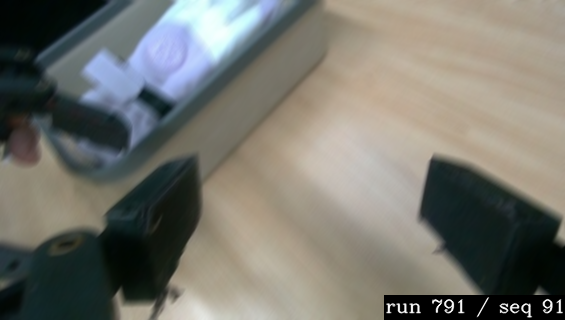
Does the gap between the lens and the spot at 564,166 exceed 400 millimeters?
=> no
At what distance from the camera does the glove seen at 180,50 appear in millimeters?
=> 263
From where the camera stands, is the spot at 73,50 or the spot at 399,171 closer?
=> spot at 399,171
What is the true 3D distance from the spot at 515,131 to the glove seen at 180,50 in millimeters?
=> 291
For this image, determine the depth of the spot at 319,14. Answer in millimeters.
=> 260
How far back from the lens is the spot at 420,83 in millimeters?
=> 272
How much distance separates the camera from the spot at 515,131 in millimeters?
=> 229
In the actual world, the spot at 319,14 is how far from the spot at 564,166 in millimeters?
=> 224
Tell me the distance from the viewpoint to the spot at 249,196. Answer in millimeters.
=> 254
